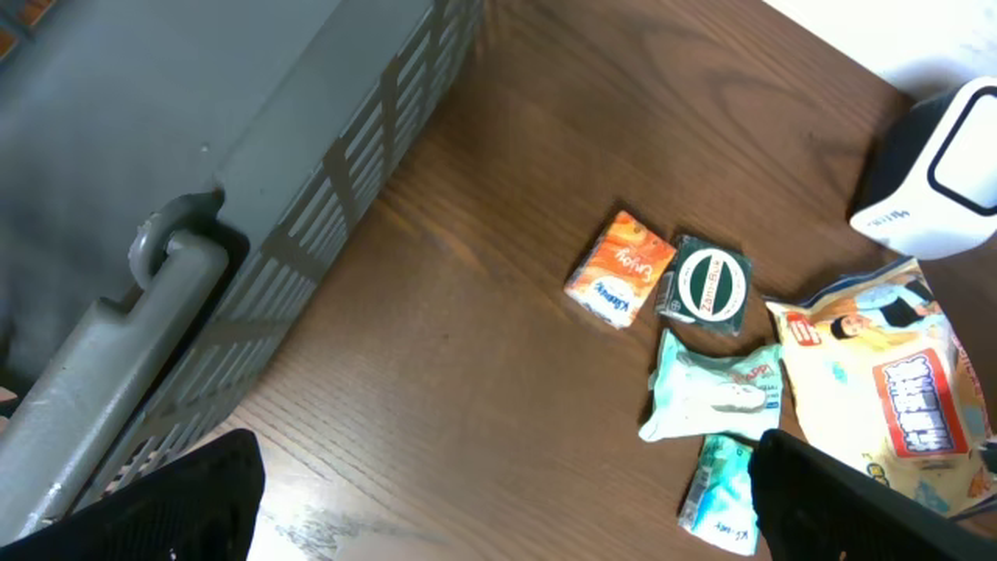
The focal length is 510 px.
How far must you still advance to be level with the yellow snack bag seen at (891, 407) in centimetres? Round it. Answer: 22cm.
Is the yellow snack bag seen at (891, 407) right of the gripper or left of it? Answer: Right.
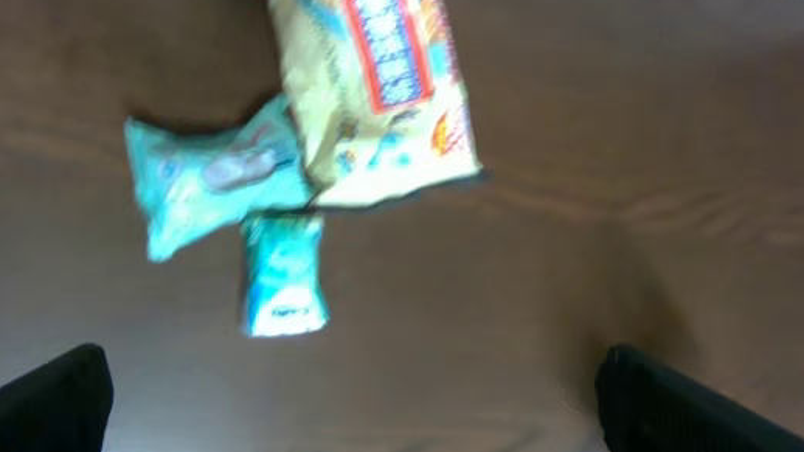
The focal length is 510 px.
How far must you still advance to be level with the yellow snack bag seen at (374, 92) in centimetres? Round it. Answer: 27cm.
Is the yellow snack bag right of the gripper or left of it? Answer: Right.
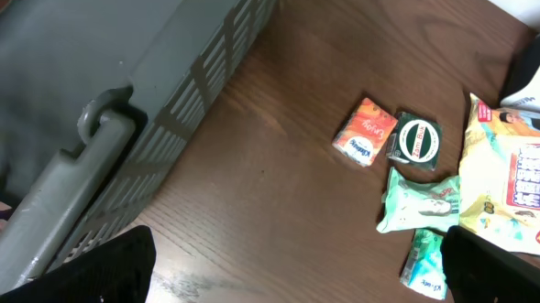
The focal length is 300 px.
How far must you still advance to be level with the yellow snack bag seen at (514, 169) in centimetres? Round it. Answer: 25cm.
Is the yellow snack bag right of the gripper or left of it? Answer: Right.
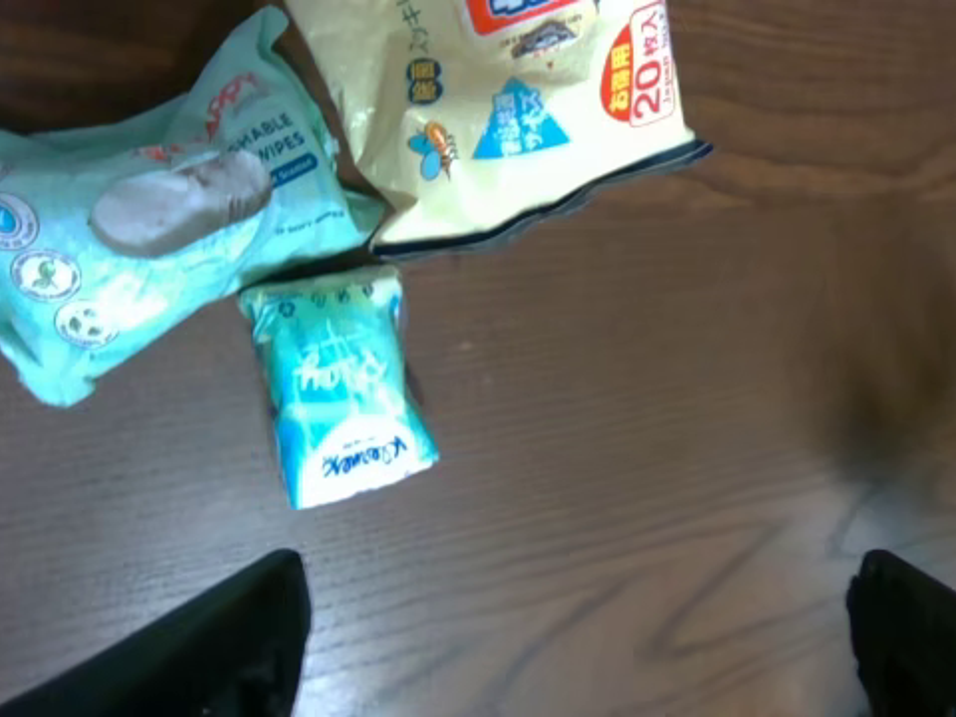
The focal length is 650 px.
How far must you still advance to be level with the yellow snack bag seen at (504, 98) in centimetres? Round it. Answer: 14cm.
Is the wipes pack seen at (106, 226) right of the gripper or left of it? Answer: Left.
